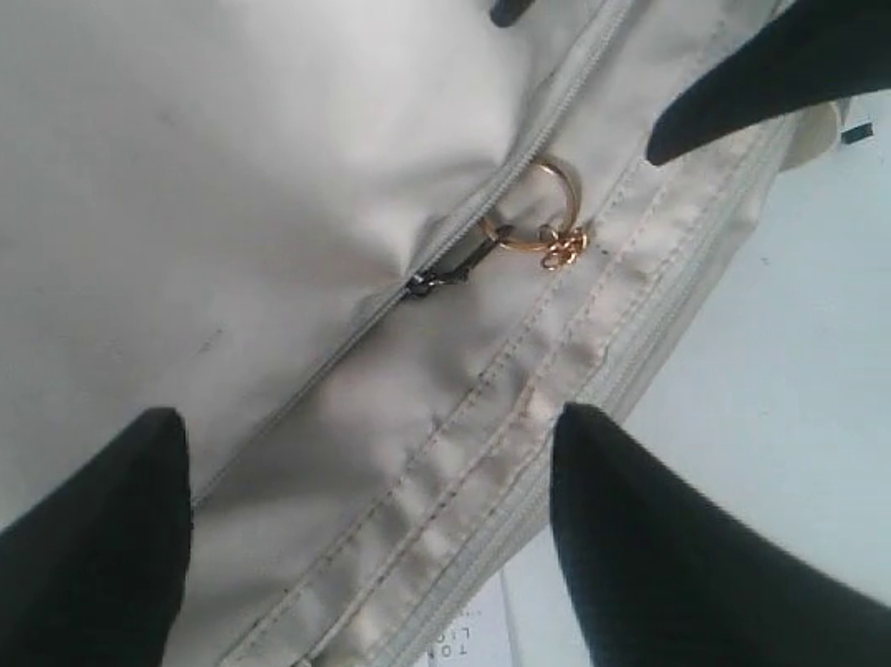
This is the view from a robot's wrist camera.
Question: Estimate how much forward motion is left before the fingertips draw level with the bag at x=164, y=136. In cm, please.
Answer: 9.9cm

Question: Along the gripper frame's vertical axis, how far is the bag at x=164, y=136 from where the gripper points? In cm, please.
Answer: up 2.7cm

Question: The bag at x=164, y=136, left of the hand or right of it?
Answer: left

